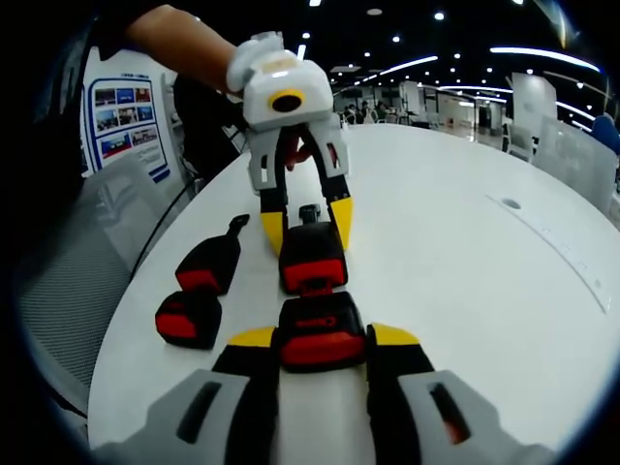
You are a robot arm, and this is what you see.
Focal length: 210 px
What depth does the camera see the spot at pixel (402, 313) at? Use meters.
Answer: 0.131m
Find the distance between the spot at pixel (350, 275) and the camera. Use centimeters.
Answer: 17.1cm
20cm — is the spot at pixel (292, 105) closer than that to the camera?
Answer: Yep
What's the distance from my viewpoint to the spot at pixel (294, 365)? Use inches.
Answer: 3.9in
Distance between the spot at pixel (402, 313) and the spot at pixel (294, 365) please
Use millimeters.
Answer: 82mm
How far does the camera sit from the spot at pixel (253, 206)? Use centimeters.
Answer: 32.4cm
